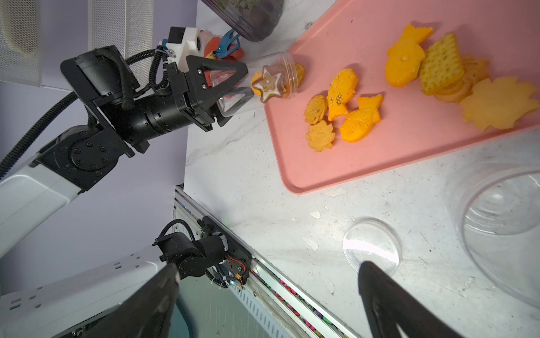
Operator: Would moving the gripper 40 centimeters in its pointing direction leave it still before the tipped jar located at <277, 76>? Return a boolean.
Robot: false
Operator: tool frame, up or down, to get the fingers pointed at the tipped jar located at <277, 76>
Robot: up
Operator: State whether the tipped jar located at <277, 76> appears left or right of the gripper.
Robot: right
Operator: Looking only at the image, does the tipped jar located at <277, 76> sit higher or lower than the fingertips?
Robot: higher
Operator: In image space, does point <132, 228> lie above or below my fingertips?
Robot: above
